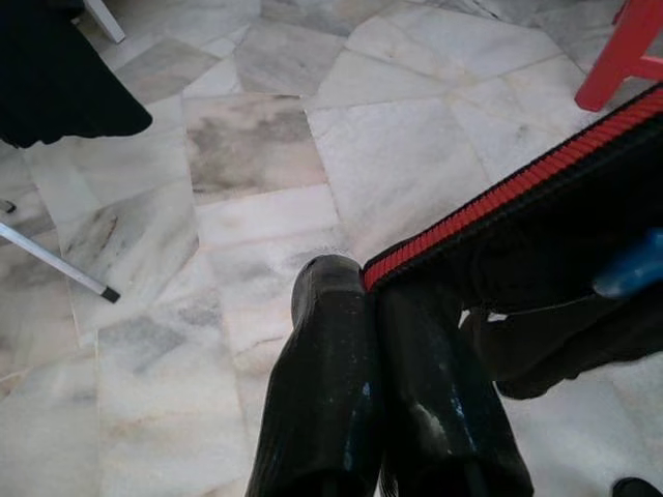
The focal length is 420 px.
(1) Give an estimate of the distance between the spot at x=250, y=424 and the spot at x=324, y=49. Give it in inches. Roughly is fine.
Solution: around 37 in
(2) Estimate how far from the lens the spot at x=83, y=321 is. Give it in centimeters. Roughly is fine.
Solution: around 86 cm
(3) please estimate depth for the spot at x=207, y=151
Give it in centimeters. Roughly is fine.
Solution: around 101 cm
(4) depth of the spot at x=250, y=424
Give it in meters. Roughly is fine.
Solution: around 0.73 m
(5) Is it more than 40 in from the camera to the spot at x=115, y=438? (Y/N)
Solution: N
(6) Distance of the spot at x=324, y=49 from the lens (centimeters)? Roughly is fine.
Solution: around 113 cm
